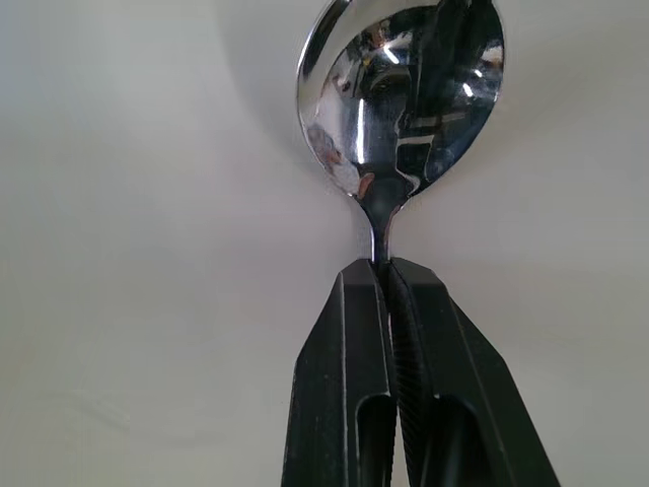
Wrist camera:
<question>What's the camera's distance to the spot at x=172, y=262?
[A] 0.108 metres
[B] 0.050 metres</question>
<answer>[A] 0.108 metres</answer>
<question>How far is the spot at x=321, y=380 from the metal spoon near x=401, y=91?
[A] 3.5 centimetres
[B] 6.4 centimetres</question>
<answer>[B] 6.4 centimetres</answer>
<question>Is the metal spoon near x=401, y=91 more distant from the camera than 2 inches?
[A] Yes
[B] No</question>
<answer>[A] Yes</answer>
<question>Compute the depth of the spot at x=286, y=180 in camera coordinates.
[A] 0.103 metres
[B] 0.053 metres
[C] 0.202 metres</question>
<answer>[A] 0.103 metres</answer>
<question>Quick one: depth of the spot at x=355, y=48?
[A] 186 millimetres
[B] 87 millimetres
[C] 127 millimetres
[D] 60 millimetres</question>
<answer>[B] 87 millimetres</answer>
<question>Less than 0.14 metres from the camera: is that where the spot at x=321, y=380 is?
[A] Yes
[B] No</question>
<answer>[A] Yes</answer>
